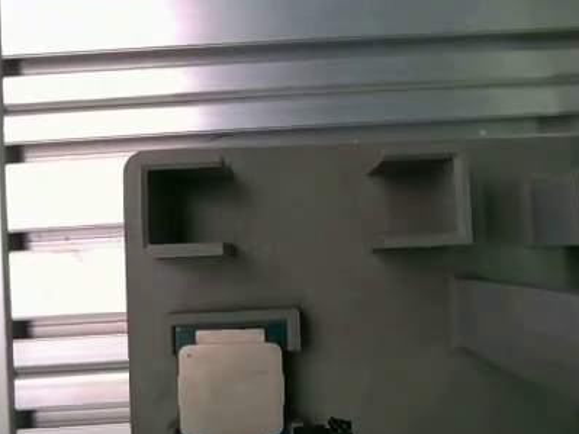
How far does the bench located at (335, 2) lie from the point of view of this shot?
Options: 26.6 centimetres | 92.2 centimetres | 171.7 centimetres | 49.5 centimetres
26.6 centimetres
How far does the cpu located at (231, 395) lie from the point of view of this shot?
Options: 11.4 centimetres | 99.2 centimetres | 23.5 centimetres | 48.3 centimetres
23.5 centimetres
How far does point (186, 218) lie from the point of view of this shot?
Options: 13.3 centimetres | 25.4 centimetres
25.4 centimetres
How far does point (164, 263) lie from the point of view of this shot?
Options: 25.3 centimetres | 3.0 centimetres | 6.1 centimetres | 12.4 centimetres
25.3 centimetres
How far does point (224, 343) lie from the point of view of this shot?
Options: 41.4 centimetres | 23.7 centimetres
23.7 centimetres
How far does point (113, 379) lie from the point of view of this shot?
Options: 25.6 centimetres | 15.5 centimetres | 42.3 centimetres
25.6 centimetres
